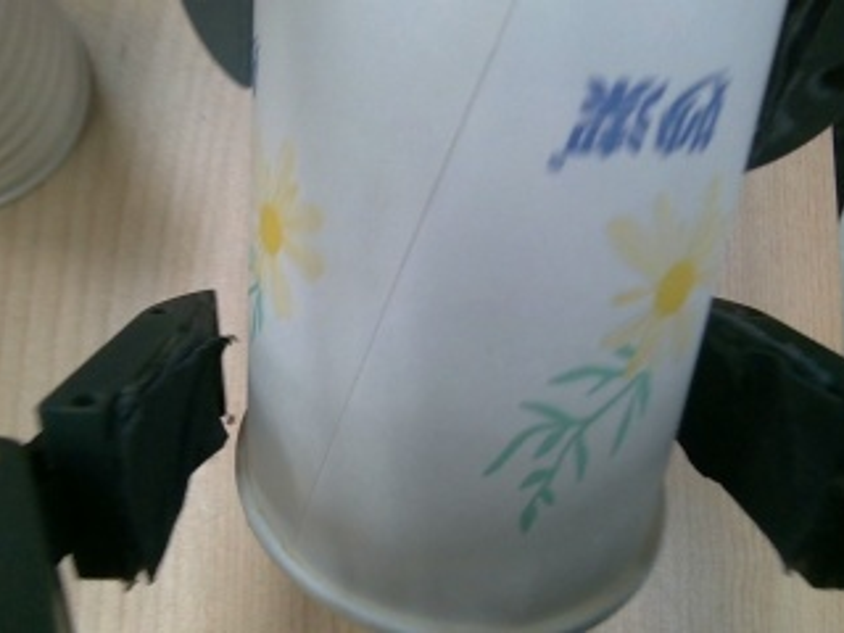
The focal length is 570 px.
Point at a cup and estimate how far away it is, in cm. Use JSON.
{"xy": [486, 301], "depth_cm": 5.1}
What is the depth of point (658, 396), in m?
0.060
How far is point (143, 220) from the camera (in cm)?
15.3
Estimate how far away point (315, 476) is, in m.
0.066
